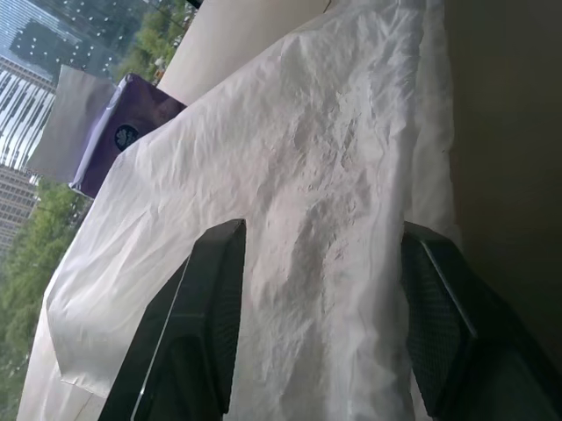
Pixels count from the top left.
The range from the camera to point <344, 15> is 15.7 cm.
The camera sees point <107, 265> at a depth of 19.5 cm.
Measured from the camera, point <57, 135> is 31.4 cm away.
In this image, the depth of point <72, 165> is roughly 30.5 cm.
Of point <373, 116> and point <365, 401>, the more remote from the camera is point <373, 116>.
The camera sees point <355, 81> at a depth of 13.6 cm.
